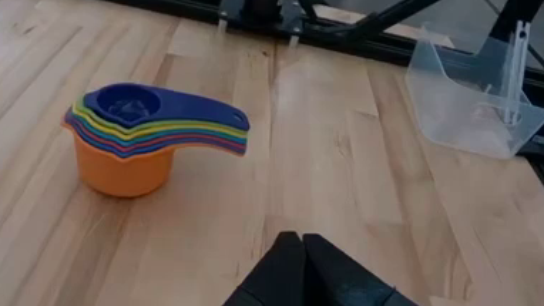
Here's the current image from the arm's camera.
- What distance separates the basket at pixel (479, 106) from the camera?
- 54 cm
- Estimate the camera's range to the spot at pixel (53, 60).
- 52 cm
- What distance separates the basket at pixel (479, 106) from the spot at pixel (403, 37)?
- 25 cm
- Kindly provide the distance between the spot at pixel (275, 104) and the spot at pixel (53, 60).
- 26 cm
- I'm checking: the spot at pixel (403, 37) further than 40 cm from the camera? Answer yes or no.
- Yes
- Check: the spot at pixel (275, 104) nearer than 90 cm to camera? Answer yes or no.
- Yes
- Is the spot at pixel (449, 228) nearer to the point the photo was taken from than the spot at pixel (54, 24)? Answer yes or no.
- Yes
